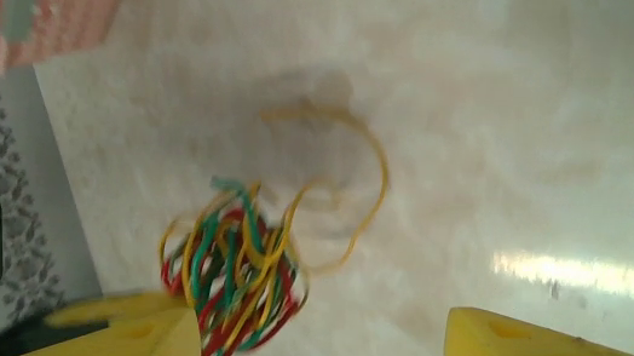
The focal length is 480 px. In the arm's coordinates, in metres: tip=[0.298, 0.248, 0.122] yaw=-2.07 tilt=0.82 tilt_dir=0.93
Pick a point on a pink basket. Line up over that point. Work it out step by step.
Pink basket: pixel (44, 3)
Going straight down, the gripper lands at: (552, 176)
Gap right in the picture ~ -0.305 m
Gap up in the picture ~ 0.051 m
Picture right, in the arm's axes = (cos(yaw), sin(yaw)) = (cos(-2.07), sin(-2.07)) = (-0.479, -0.878)
Picture up, in the arm's axes = (-sin(yaw), cos(yaw)) = (0.878, -0.479)
Move = gap right * picture right + gap up * picture up = -0.305 * (-0.479, -0.878) + 0.051 * (0.878, -0.479) = (0.191, 0.243) m
Target = tip + move = (0.298, 0.248) + (0.191, 0.243) = (0.489, 0.491) m
Distance to move = sqrt(0.191**2 + 0.243**2) = 0.309 m
Lined up to begin with (within 0.02 m)? 0.309 >= 0.02, so no
